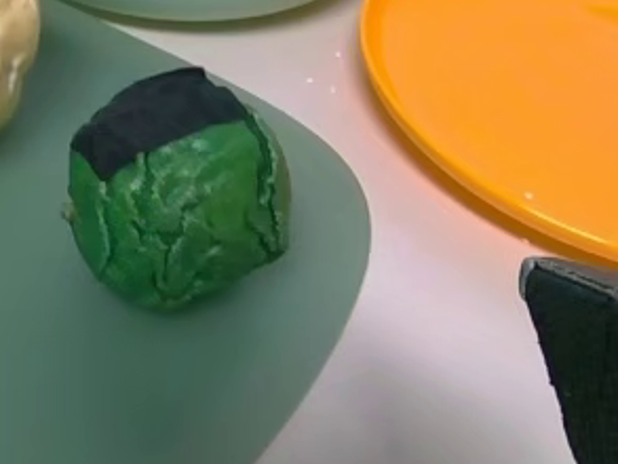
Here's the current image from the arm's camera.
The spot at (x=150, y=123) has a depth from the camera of 0.193 metres.
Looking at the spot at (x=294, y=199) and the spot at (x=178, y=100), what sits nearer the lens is the spot at (x=178, y=100).
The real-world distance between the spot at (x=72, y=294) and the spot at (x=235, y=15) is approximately 0.146 metres.
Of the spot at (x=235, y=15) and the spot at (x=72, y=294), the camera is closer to the spot at (x=72, y=294).
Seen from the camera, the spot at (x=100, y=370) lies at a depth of 0.200 metres.
